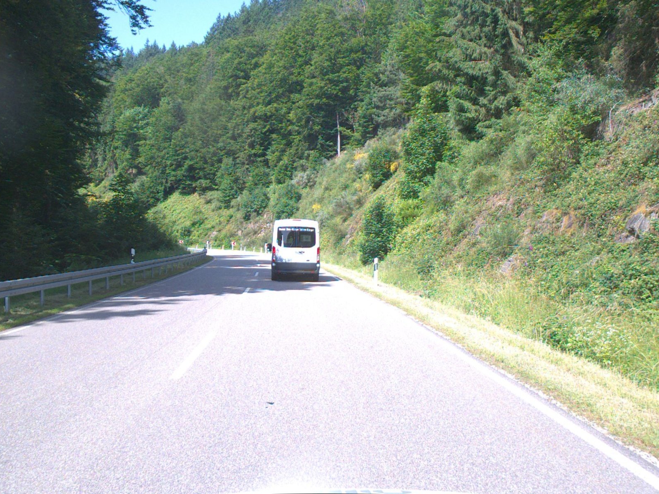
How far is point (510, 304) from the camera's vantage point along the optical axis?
1582 centimetres

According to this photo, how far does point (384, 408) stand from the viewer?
6312mm

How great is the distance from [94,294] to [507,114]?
2815 cm

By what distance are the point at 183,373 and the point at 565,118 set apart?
74.0 ft

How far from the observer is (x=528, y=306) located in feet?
47.8

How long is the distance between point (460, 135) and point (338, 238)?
18.3 meters

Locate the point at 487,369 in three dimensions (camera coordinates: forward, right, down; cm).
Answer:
(843, 200, 148)

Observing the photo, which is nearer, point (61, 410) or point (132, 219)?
point (61, 410)

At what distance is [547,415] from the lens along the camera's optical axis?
6115 mm

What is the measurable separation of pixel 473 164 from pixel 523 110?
3757 millimetres

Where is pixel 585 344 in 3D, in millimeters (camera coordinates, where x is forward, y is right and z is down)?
(10685, 4102, 1494)

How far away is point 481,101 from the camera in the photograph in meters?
38.1

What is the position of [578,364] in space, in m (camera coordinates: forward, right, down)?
(8.94, 3.34, 1.51)

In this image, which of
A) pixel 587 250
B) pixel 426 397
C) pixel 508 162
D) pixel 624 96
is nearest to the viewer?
pixel 426 397

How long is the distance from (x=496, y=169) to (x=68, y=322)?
2115cm

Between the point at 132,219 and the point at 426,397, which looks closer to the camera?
the point at 426,397

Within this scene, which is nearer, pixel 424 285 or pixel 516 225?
pixel 516 225

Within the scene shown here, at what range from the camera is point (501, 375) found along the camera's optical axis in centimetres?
802

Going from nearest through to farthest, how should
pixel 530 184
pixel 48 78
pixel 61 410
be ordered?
pixel 61 410, pixel 48 78, pixel 530 184

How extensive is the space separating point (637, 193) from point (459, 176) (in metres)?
20.1

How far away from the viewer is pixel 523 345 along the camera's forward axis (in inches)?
405

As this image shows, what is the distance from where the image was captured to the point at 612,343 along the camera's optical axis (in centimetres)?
995

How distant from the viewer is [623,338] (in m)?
9.84
